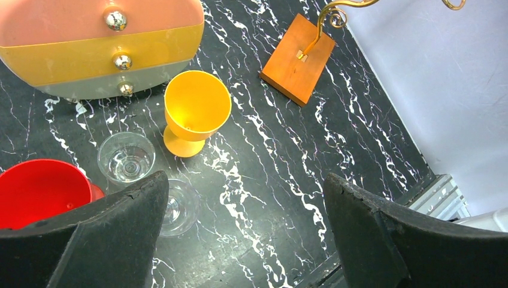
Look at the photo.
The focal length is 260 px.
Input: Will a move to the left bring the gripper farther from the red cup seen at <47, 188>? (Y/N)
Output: N
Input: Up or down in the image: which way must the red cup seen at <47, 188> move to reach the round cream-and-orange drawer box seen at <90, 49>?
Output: Up
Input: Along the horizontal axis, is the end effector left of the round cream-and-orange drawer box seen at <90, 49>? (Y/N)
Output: N
